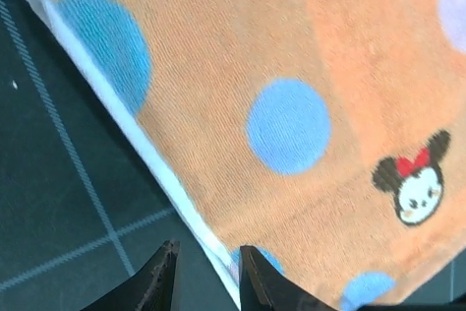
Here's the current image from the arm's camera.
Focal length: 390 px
<question>Would the hand remain short of the orange polka-dot towel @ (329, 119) following a 5 cm forward move along its axis?</question>
<answer>Yes</answer>
<question>What left-right shift would put the TCP in line with the orange polka-dot towel, in cm? A rough figure will do. Leave out the unit. Use signs: + is right.</question>
<answer>6</answer>
